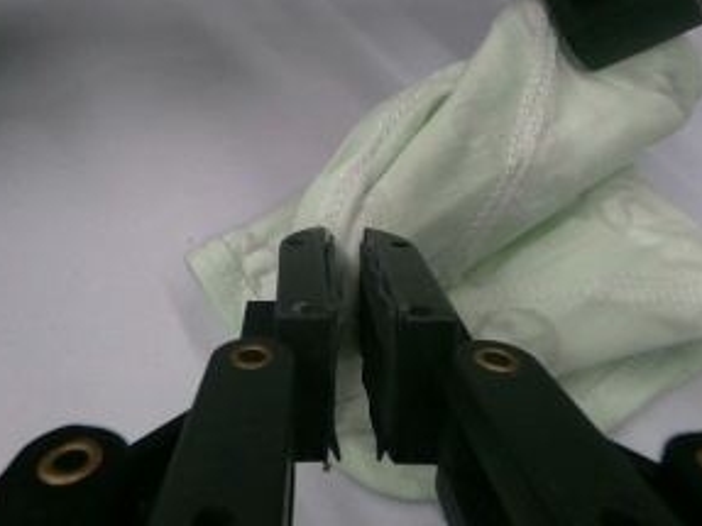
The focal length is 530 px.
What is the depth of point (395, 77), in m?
0.199
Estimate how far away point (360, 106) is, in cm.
19.3
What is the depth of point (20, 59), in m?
0.231
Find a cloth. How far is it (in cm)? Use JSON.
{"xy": [480, 167], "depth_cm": 9.6}
